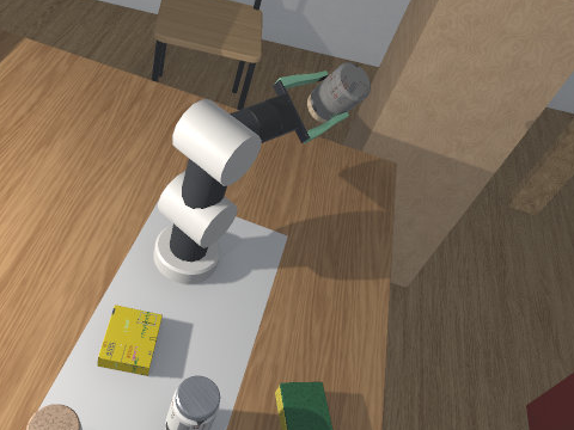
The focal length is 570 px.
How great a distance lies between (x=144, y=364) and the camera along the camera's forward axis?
80.2 cm

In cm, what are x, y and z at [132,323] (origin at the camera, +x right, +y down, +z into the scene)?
(-23.2, 16.2, 84.1)

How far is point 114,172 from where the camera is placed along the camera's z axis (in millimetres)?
1069

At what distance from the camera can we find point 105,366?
807 mm

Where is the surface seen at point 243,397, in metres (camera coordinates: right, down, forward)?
(-0.065, 0.273, 0.843)

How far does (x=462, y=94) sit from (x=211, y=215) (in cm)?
112.2

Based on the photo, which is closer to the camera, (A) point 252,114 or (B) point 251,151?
(B) point 251,151

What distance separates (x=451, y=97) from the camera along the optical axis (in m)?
1.71

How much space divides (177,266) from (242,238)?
165 millimetres

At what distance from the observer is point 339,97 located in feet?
3.38

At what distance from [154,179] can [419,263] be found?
1400 millimetres

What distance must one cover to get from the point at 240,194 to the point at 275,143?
18.8cm

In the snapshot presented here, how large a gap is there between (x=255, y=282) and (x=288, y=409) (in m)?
0.25

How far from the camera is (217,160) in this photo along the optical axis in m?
0.76

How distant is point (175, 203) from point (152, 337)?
20.3 centimetres

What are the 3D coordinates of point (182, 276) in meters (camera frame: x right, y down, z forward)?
(-0.172, 0.101, 0.928)

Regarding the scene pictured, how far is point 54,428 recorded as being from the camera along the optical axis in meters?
0.61

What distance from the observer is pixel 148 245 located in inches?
38.55

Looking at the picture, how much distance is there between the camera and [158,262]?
937 mm
